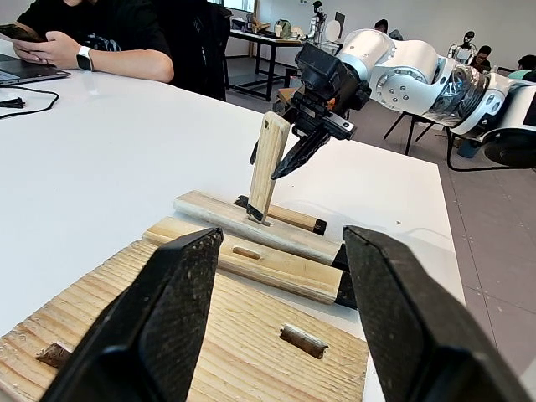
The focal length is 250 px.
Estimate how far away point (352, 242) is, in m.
0.089
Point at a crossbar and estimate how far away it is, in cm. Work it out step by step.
Pixel: (268, 163)
Opposite edges: (251, 219), (278, 115)
Apparent size = sqrt((278 - 251)^2 + (219 - 115)^2) = 107 px
Real size: about 11.9 cm
Distance from the camera = focal length * real size / apparent size = 250 * 11.9 / 107 = 27.8 cm
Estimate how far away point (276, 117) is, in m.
0.250
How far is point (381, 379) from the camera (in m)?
0.070
